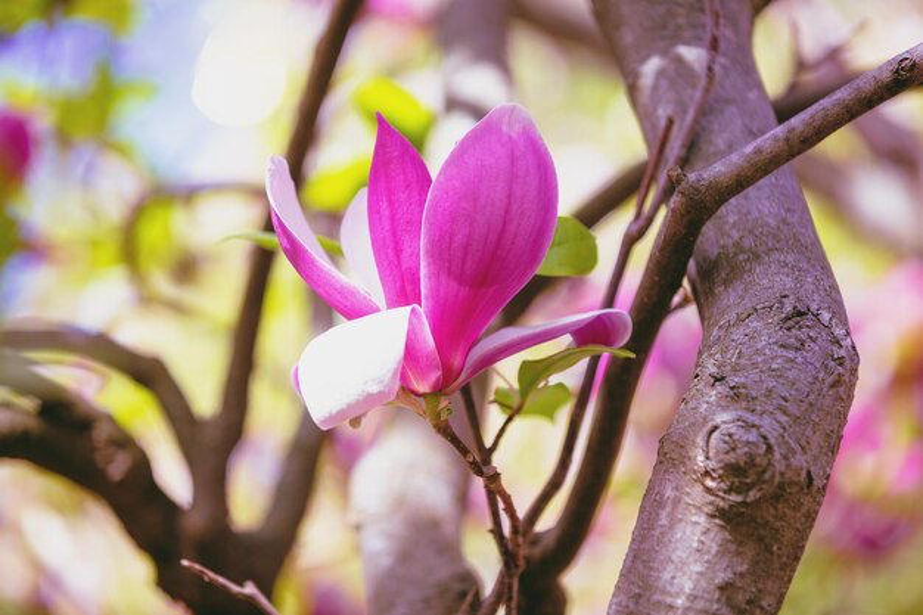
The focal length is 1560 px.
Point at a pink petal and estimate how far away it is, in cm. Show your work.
Location: (484, 229)
Endpoints: (446, 379), (519, 108)
Apparent size = √((519 − 446)² + (379 − 108)²) = 281 px
Actual size ≈ 9.0 cm
Distance = focal length × actual size ÷ apparent size = 1560 × 9.0 ÷ 281 = 50.0 cm
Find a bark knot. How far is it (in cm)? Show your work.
Location: (737, 459)
Endpoints: (723, 416), (752, 500)
Apparent size = √((752 − 723)² + (500 − 416)²) = 89 px
Actual size ≈ 2.7 cm
Distance = focal length × actual size ÷ apparent size = 1560 × 2.7 ÷ 89 = 47.3 cm
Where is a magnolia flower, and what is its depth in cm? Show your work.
Location: (429, 267)
Endpoints: (300, 391), (547, 152)
Apparent size = √((547 − 300)² + (391 − 152)²) = 344 px
Actual size ≈ 11.1 cm
Distance = focal length × actual size ÷ apparent size = 1560 × 11.1 ÷ 344 = 50.3 cm
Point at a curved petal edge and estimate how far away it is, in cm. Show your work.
Location: (541, 334)
Endpoints: (446, 388), (630, 317)
Apparent size = √((630 − 446)² + (388 − 317)²) = 197 px
Actual size ≈ 6.6 cm
Distance = focal length × actual size ÷ apparent size = 1560 × 6.6 ÷ 197 = 52.3 cm
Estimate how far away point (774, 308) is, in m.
0.504
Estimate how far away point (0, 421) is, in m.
0.735
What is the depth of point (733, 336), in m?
0.505
